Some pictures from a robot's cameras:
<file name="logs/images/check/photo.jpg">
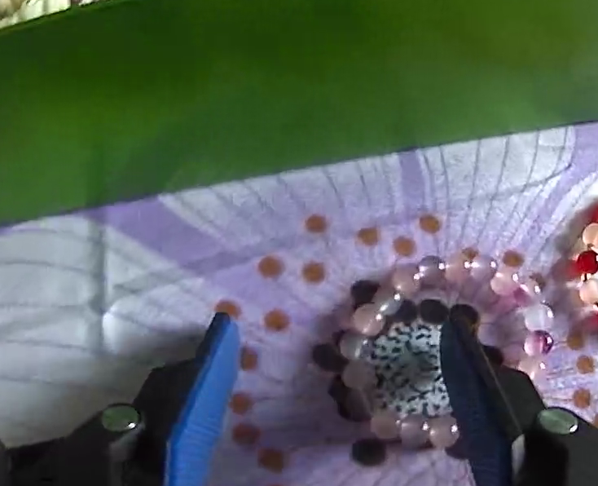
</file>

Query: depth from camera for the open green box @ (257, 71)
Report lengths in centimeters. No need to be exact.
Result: 11 cm
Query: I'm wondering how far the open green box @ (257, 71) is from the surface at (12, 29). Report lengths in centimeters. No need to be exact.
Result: 5 cm
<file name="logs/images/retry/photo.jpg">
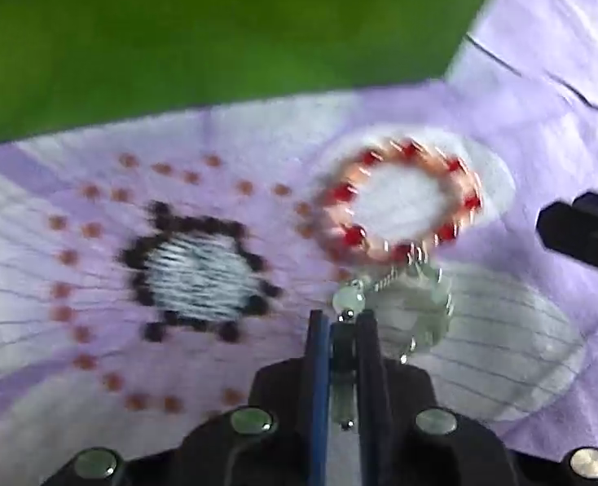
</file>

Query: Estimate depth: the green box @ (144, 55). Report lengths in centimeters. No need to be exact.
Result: 16 cm
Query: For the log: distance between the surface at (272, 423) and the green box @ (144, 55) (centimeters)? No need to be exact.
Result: 13 cm
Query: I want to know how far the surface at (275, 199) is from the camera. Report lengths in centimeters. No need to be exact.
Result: 18 cm
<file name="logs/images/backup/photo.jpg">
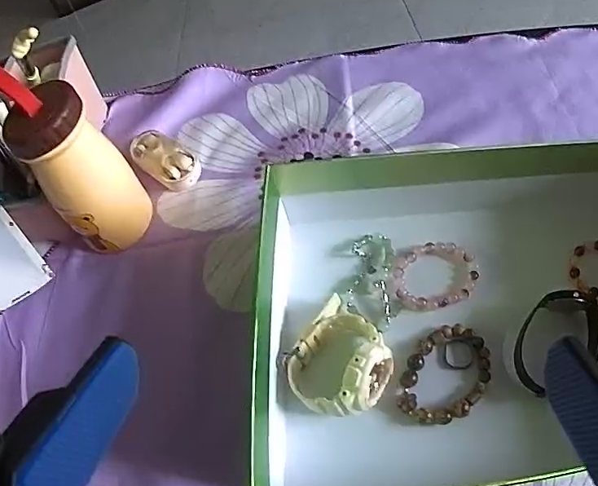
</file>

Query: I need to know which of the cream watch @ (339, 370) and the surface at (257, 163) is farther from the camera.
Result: the surface at (257, 163)
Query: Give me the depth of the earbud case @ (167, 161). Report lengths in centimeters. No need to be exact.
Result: 42 cm
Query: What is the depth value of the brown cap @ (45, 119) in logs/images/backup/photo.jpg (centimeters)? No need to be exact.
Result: 29 cm
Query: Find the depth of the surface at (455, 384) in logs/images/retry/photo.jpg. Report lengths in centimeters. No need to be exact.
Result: 16 cm
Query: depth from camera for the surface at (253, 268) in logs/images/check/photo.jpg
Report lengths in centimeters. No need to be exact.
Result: 14 cm
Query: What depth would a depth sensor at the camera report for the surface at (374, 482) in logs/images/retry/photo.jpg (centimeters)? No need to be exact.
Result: 7 cm
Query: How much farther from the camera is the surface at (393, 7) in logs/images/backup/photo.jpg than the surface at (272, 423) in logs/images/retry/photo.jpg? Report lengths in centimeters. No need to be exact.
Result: 111 cm
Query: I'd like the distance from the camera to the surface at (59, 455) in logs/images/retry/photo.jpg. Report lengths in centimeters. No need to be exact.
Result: 13 cm
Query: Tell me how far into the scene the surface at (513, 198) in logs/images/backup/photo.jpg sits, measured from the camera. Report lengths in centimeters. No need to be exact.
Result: 34 cm
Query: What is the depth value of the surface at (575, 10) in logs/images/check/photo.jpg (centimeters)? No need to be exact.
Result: 10 cm
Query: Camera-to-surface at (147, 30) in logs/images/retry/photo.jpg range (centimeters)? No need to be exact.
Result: 14 cm
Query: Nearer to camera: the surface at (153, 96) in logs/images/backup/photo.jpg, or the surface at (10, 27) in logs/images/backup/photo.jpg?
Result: the surface at (153, 96) in logs/images/backup/photo.jpg
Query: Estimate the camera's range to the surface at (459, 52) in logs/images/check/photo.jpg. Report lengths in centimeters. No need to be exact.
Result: 11 cm
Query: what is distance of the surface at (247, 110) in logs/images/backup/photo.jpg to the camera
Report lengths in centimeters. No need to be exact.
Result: 46 cm
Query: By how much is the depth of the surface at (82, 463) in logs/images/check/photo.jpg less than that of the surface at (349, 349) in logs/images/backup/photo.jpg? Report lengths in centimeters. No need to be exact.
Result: 23 cm
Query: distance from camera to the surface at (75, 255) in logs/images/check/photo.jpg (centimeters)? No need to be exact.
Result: 14 cm
